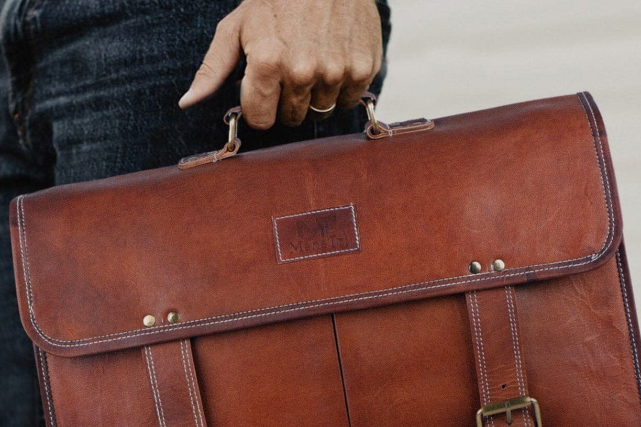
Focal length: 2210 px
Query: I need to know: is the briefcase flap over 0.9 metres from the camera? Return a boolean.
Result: true
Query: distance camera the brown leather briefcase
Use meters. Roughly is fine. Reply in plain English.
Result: Around 1.4 metres.
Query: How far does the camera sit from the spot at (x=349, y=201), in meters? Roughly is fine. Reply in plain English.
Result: Close to 1.4 metres.
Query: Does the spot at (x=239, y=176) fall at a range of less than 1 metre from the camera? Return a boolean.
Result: false
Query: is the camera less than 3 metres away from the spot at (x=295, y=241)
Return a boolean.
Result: true
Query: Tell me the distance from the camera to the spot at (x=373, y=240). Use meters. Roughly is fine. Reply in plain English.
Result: Estimated at 1.4 metres.
